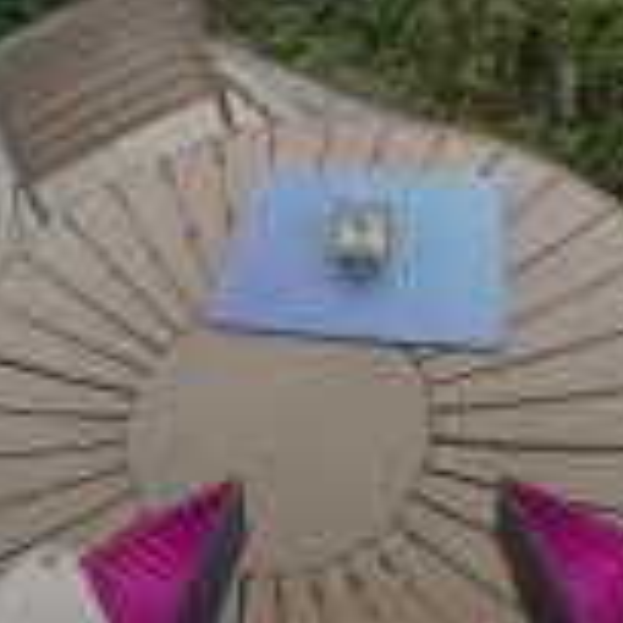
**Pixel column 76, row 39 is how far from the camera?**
Approximately 0.904 m

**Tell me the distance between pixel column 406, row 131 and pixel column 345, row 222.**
Approximately 0.208 m

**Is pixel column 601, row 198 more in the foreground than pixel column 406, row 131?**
Yep

